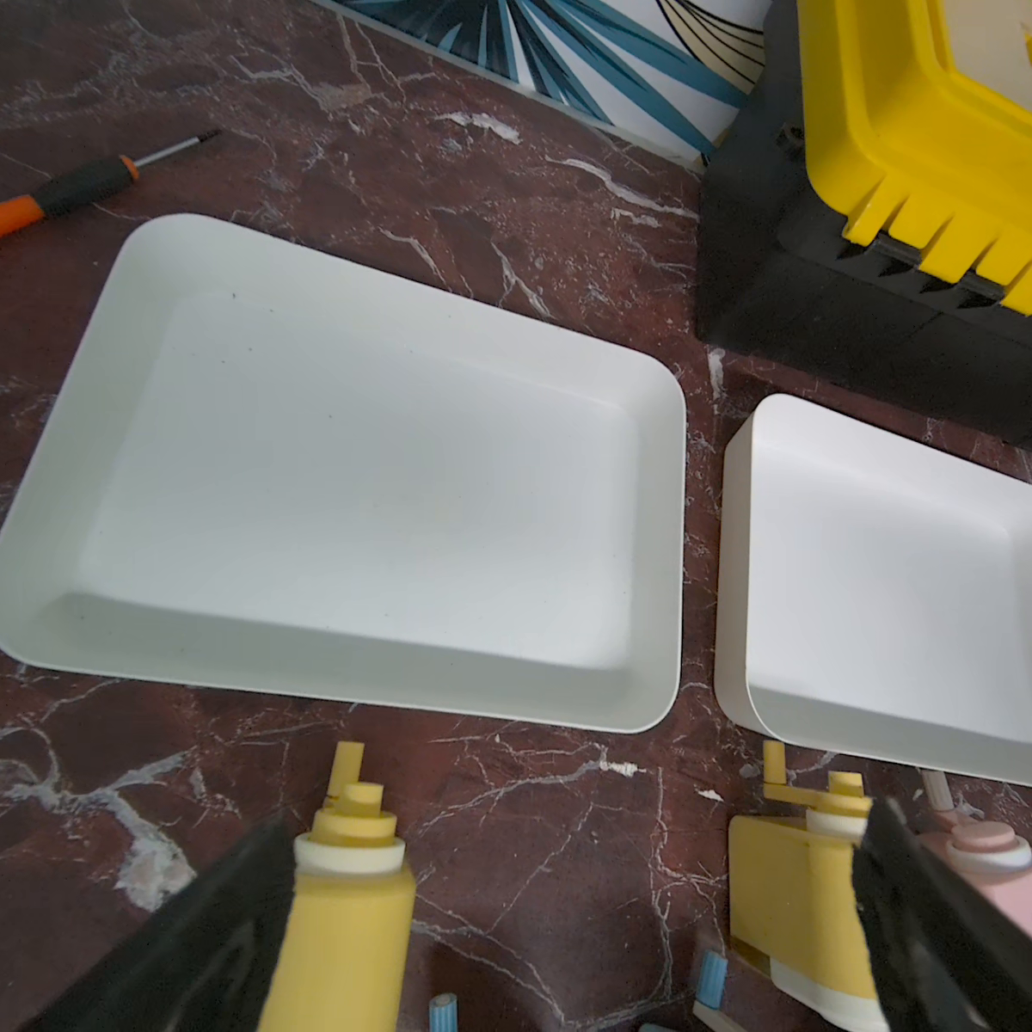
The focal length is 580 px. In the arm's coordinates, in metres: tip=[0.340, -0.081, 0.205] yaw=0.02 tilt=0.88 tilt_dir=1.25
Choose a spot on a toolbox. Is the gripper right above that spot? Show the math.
Toolbox: at (1016, 230)
Where the gripper would land: (415, 777)
Offset right in the image ~ 0.232 m
Offset up in the image ~ 0.223 m
Image right, in the arm's axes = (cos(yaw), sin(yaw)) = (cos(0.02), sin(0.02)) = (1.000, 0.020)
Image up, in the arm's axes = (-sin(yaw), cos(yaw)) = (-0.020, 1.000)
Move = offset right * image right + offset up * image up = 0.232 * (1.000, 0.020) + 0.223 * (-0.020, 1.000) = (0.228, 0.228) m
Target = tip + move = (0.340, -0.081) + (0.228, 0.228) = (0.568, 0.147) m
Length of the move = sqrt(0.228**2 + 0.228**2) = 0.322 m
Lined up (within 0.02 m)? 0.322 >= 0.02, so no
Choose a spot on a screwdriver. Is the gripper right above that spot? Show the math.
Screwdriver: at (100, 177)
Where the gripper would land: (415, 777)
Offset right in the image ~ -0.173 m
Offset up in the image ~ 0.255 m
Image right, in the arm's axes = (cos(yaw), sin(yaw)) = (cos(0.02), sin(0.02)) = (1.000, 0.020)
Image up, in the arm's axes = (-sin(yaw), cos(yaw)) = (-0.020, 1.000)
Move = offset right * image right + offset up * image up = -0.173 * (1.000, 0.020) + 0.255 * (-0.020, 1.000) = (-0.178, 0.252) m
Target = tip + move = (0.340, -0.081) + (-0.178, 0.252) = (0.162, 0.171) m
Length of the move = sqrt((-0.178)**2 + 0.252**2) = 0.309 m
Lined up (within 0.02 m)? 0.309 >= 0.02, so no
